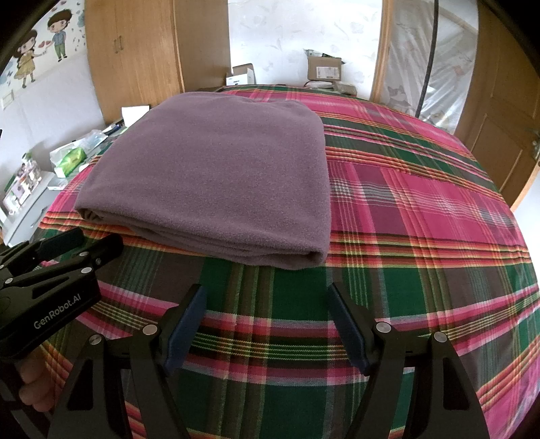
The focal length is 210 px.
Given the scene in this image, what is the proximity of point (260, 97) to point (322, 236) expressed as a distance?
15.33 inches

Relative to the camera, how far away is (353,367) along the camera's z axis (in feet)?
0.306

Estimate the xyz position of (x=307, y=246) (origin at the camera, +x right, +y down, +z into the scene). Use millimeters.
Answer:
(21, 8, 110)

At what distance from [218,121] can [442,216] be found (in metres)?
0.252

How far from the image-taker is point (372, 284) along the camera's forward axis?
0.125m

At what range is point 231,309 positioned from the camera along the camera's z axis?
118mm

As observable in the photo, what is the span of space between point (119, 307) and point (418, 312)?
0.211 meters

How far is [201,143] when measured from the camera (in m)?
0.155

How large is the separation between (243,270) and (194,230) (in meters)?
0.042

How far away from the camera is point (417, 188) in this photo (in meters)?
0.189

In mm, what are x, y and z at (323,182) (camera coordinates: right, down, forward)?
(38, -35, 139)

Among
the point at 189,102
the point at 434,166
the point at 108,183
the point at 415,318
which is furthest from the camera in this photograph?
the point at 434,166

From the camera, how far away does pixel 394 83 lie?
3.496 feet

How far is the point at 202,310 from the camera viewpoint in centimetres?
10.4

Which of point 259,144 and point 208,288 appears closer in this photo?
point 208,288

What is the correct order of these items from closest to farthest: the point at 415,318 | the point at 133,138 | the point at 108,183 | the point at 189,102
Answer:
the point at 415,318, the point at 108,183, the point at 133,138, the point at 189,102

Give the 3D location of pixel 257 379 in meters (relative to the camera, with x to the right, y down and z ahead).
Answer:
(-0.006, 0.080, 0.092)

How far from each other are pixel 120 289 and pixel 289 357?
12.6cm

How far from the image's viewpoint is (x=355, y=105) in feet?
1.178

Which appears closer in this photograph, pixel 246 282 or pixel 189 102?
pixel 246 282

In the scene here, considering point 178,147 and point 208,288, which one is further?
point 178,147

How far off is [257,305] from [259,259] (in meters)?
0.028

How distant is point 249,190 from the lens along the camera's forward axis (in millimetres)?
131
